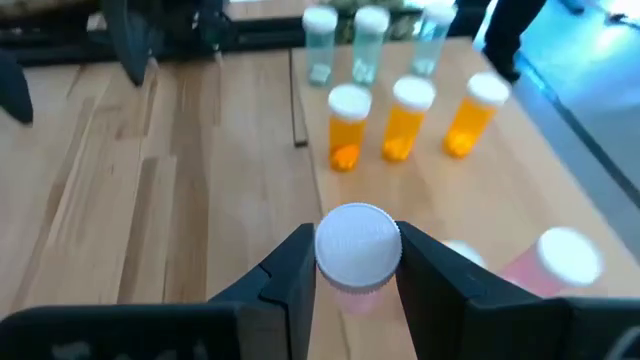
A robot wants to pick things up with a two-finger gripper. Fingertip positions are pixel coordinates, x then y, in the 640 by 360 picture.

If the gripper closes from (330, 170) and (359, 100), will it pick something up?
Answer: Yes

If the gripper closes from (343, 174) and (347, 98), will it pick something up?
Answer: Yes

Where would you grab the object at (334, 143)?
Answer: [[311, 128], [381, 136]]

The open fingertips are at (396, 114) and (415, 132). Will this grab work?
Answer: No

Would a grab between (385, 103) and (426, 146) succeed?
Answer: Yes

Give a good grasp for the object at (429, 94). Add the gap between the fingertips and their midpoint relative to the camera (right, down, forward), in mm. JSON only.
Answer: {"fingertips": [[371, 115], [436, 133]], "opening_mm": 47, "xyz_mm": [54, -39, 229]}

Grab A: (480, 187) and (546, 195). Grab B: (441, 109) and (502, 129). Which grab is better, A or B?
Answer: B

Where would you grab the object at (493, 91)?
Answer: [[440, 105], [504, 133]]

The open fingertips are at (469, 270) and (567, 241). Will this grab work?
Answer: Yes

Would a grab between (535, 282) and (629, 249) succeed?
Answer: No

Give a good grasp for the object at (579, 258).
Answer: [[502, 236], [571, 321]]

